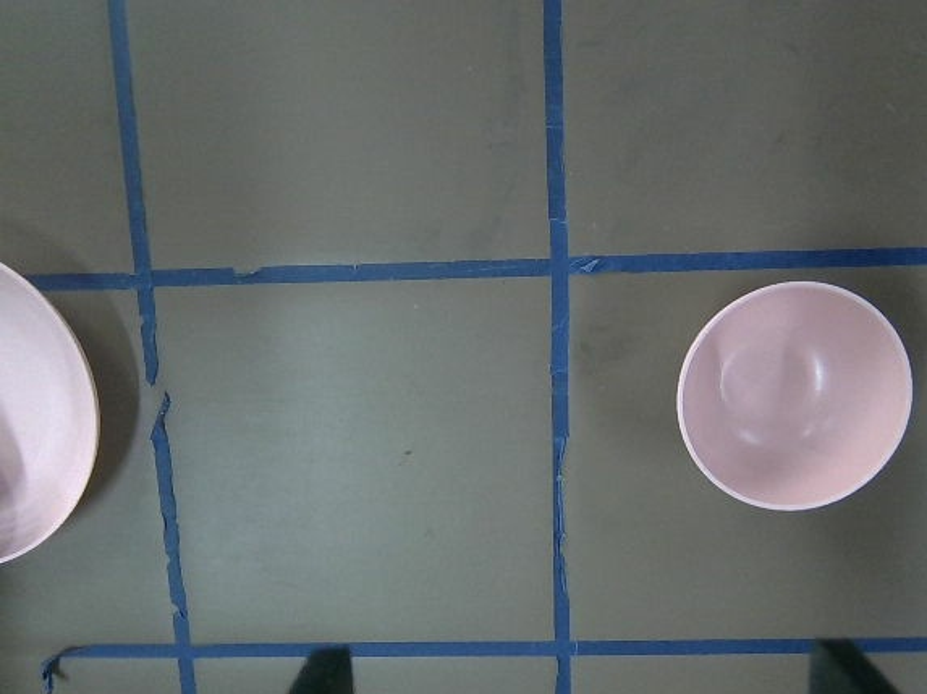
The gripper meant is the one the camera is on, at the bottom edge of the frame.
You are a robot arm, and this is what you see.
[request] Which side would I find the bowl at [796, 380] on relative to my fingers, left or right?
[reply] Right
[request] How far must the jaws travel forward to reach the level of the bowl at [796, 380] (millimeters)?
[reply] About 280 millimeters
